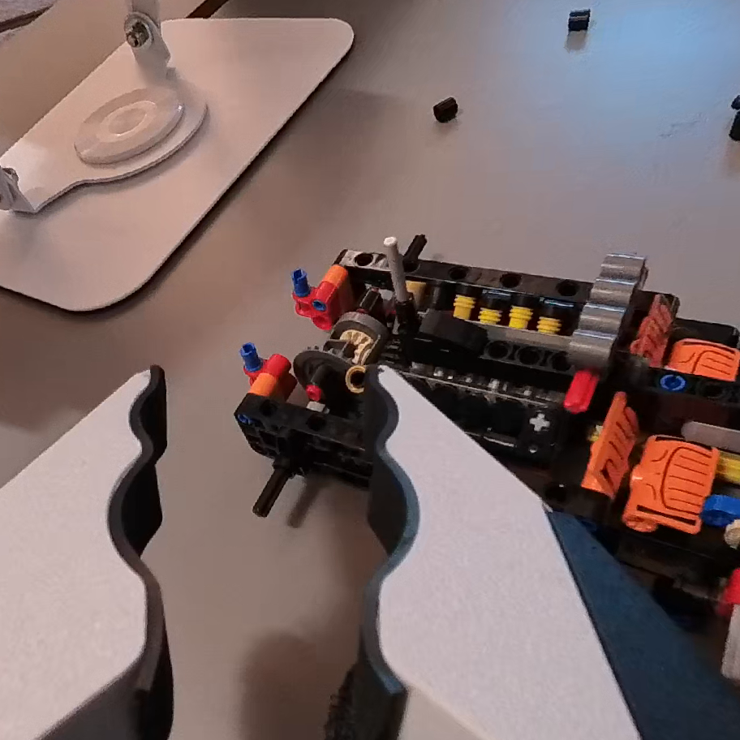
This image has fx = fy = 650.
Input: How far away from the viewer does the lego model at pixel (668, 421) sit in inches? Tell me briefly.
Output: 6.7 inches from the camera.
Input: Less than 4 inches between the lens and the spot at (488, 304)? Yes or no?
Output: No.
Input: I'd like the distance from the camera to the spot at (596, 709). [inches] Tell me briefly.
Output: It's roughly 2.7 inches from the lens.
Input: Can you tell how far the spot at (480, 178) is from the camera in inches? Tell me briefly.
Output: Somewhere near 11.1 inches.
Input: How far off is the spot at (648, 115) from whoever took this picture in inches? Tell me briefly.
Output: Roughly 11.3 inches.
